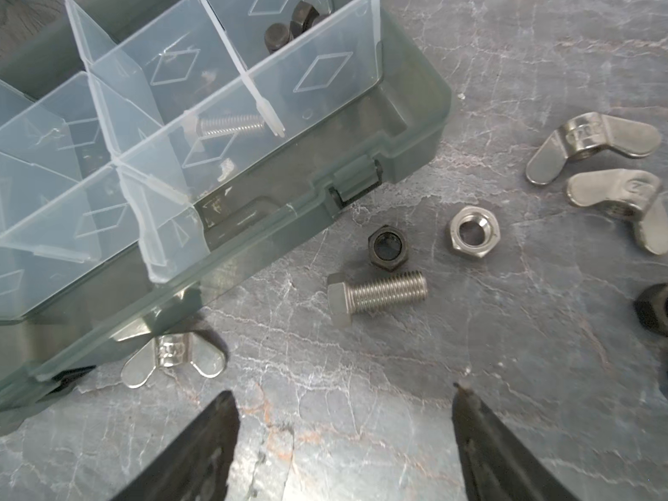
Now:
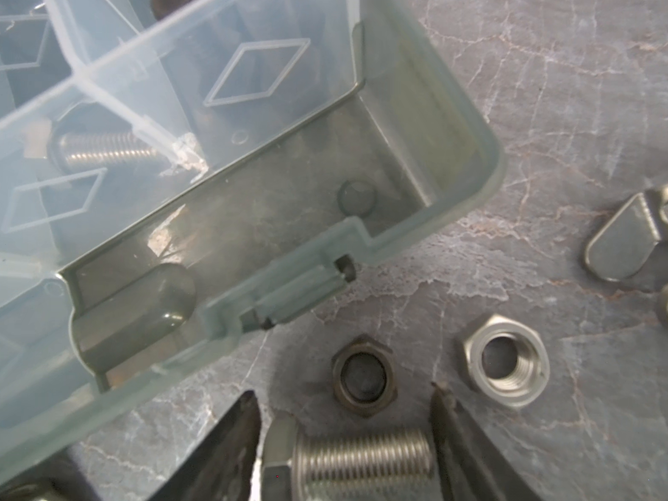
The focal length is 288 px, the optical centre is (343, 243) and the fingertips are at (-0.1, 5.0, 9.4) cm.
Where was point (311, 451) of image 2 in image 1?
[354, 287]
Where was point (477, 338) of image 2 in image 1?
[456, 218]
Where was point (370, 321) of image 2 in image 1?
[391, 222]
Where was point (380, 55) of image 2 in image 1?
[392, 60]
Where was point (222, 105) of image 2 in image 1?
[302, 92]
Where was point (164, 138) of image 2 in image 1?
[270, 112]
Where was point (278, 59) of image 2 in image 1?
[334, 65]
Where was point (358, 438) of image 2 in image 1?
[382, 278]
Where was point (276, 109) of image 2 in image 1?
[328, 98]
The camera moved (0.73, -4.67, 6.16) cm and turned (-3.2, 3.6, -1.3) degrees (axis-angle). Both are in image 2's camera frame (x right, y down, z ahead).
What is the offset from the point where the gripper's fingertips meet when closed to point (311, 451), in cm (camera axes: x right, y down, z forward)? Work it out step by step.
In image 1: (354, 287)
Lens distortion: small
With the camera's turn undone = (354, 287) rotated by (3.2, -3.6, 1.3) degrees = (335, 271)
Shift in y = 271 - 451 = -180 px
Pixels from centre = 271 - 243 = 28 px
Depth = (focal length · move down - pixels from centre · move ahead) / shift = (288 · (-4.67) - 28 · 6.16) / (-180) = (-1344.96 - 172.48) / (-180) = -1517.44 / (-180) = 8.4 cm
Right of the camera ≈ -0.9 cm
Down from the camera ≈ 5.7 cm
Offset = (right, down, depth) - fingertips = (-0.9, 5.7, 8.4) - (-0.1, 5.0, 9.4) = (-0.8, 0.7, -1.0) cm
Between the fingers? yes
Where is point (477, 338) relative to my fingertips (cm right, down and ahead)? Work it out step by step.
In image 1: (456, 218)
Lens distortion: small
With the camera's turn undone = (456, 218) rotated by (3.2, -3.6, 1.3) degrees = (437, 205)
Shift in y = 205 - 338 = -133 px
Pixels from centre = 205 - 243 = -38 px
Depth = (focal length · move down - pixels from centre · move ahead) / shift = (288 · (-4.67) - (-38) · 6.16) / (-133) = (-1344.96 - (-234.08)) / (-133) = -1110.88 / (-133) = 8.4 cm
Right of the camera ≈ 3.9 cm
Down from the camera ≈ 2.6 cm
Offset = (right, down, depth) - fingertips = (3.9, 2.6, 8.4) - (-0.1, 5.0, 9.4) = (4.0, -2.4, -1.0) cm
Between the fingers? no
